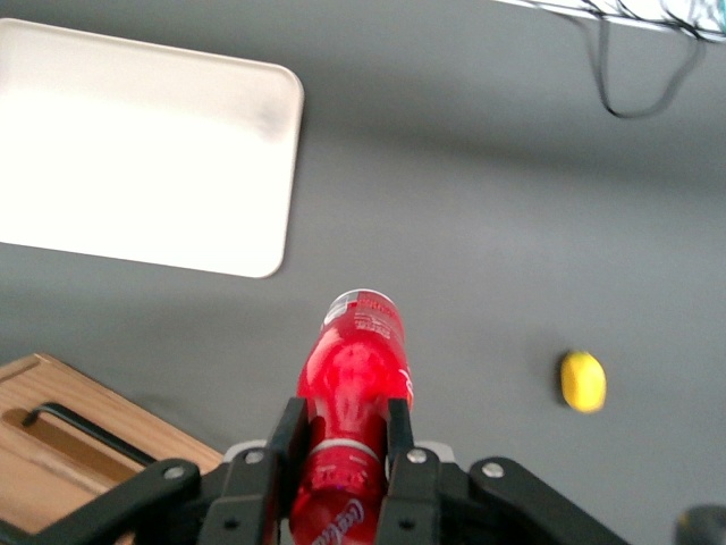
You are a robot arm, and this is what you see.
How far is the spot at pixel (153, 243) from where the picture was taken? Answer in a sentence.
The spot at pixel (153, 243) appears at a camera distance of 56.5 cm.
the spot at pixel (610, 501) or the bottle seen at (354, 380) nearer to camera
Answer in a sentence.
In the depth comparison of the spot at pixel (610, 501) and the bottle seen at (354, 380), the closer one is the bottle seen at (354, 380).
Say the depth of the spot at pixel (602, 430). Answer in a sentence.
Relative to the camera, the spot at pixel (602, 430) sits at a depth of 64.9 cm.
Would you say the spot at pixel (27, 494) or the spot at pixel (616, 256) is farther from the camera? Answer in a sentence.
Looking at the spot at pixel (27, 494) and the spot at pixel (616, 256), the one further back is the spot at pixel (616, 256).
